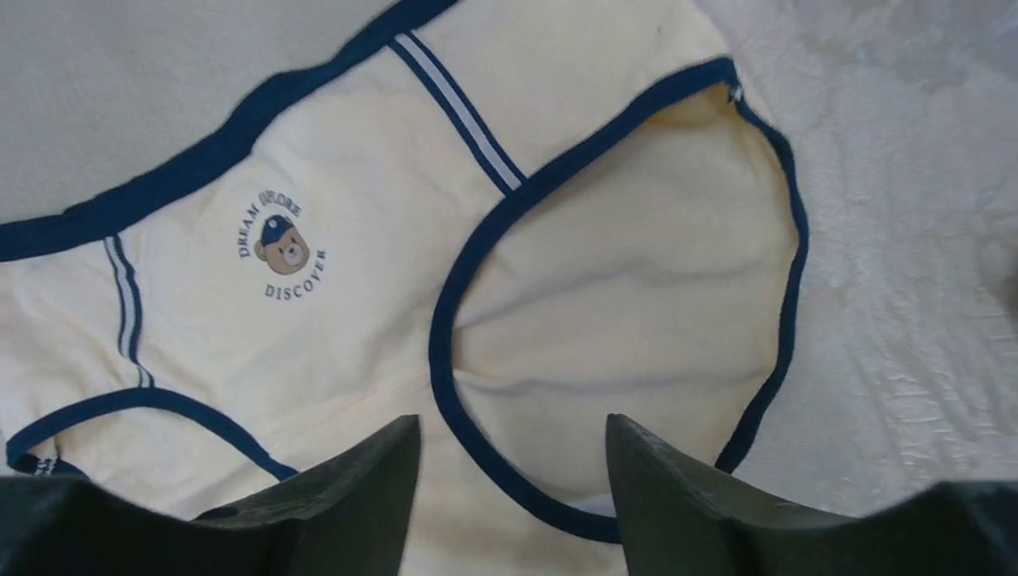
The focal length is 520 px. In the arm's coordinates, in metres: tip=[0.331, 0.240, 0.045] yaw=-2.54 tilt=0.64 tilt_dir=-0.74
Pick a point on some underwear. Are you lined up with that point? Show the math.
Underwear: pixel (472, 234)
Going straight down, the gripper lands at: (528, 385)
Offset right in the picture ≈ -0.019 m
Offset up in the picture ≈ 0.053 m
Picture right, in the arm's axes = (cos(yaw), sin(yaw)) = (cos(-2.54), sin(-2.54)) = (-0.824, -0.566)
Picture up, in the arm's axes = (-sin(yaw), cos(yaw)) = (0.566, -0.824)
Move = offset right × picture right + offset up × picture up = -0.019 × (-0.824, -0.566) + 0.053 × (0.566, -0.824) = (0.046, -0.033) m
Goal = tip + move = (0.331, 0.240) + (0.046, -0.033) = (0.377, 0.207) m
Distance to move = √(0.046² + (-0.033)²) = 0.057 m
Lined up (within 0.02 m)? 0.057 ≥ 0.02, so no
